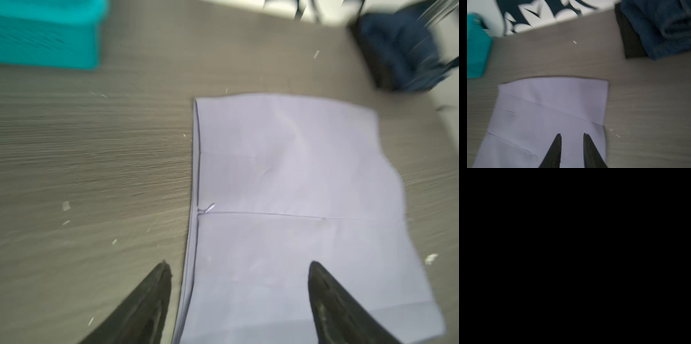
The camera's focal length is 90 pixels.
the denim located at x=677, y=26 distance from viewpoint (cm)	20.1
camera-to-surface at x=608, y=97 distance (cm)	26.3
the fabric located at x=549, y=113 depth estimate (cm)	28.9
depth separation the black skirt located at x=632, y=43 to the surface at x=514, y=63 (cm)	12.5
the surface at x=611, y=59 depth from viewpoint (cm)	29.2
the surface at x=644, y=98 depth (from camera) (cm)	24.4
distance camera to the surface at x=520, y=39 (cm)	41.8
